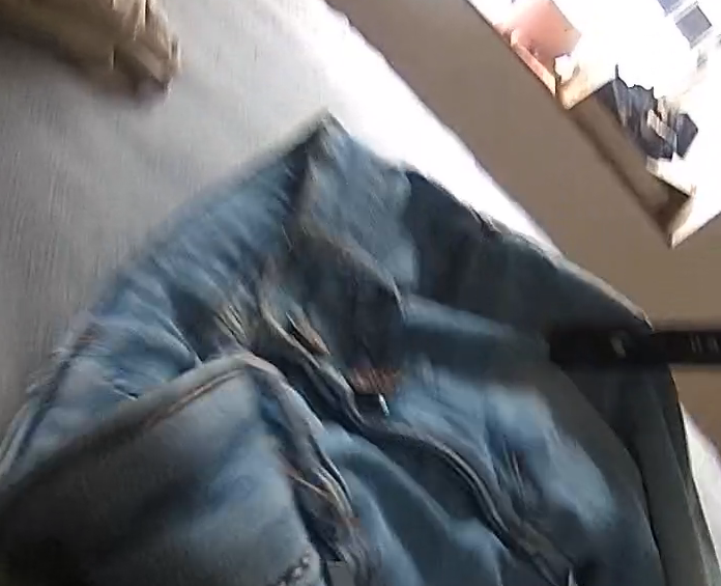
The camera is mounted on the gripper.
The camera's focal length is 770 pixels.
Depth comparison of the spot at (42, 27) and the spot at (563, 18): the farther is the spot at (563, 18).
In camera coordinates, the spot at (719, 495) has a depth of 88.7 cm.
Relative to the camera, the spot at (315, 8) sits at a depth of 82.9 cm.
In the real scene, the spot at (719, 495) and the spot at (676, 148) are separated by 120.0 cm, point to point.
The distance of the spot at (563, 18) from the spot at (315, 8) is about 126.1 cm.
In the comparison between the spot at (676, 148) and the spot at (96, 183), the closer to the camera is the spot at (96, 183).
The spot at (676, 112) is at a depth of 196.5 cm.
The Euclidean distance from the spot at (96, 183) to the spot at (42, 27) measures 8.5 cm.
